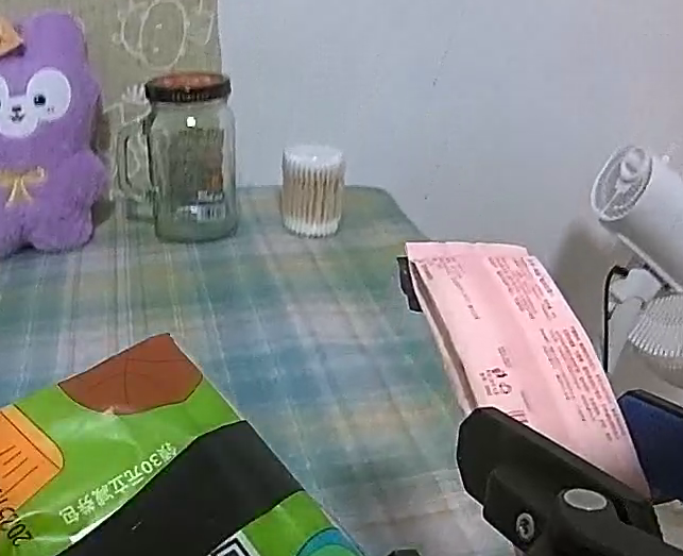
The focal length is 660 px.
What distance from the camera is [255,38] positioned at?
2.007ft

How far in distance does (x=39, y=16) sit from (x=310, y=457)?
1.510 feet

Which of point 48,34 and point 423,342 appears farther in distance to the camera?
point 48,34

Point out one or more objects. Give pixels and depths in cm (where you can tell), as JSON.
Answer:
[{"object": "pink pack", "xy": [517, 331], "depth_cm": 15.9}, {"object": "cotton-swab tub", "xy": [312, 191], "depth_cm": 57.1}, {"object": "green tissue pack", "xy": [167, 555], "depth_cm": 9.1}, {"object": "glass jar", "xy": [192, 163]}, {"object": "plaid table", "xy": [187, 300], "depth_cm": 47.7}, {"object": "purple plush toy", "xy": [27, 140], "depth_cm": 49.4}]

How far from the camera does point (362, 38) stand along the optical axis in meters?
0.643

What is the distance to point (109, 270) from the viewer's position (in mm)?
510

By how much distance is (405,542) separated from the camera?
0.974 ft

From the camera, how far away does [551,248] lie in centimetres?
83.6

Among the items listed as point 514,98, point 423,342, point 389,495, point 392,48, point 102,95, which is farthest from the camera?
point 514,98

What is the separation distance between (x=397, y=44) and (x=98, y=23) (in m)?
0.298

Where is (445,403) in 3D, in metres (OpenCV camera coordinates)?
(0.065, 0.074, 0.393)

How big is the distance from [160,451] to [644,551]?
0.255 ft

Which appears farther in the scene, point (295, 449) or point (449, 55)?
point (449, 55)

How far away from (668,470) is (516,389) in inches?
1.63

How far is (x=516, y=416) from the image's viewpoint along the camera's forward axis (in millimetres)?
139

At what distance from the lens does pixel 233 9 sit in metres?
0.592

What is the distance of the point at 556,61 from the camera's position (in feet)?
2.344

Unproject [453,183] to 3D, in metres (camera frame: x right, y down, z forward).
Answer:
(0.131, -0.110, 0.749)
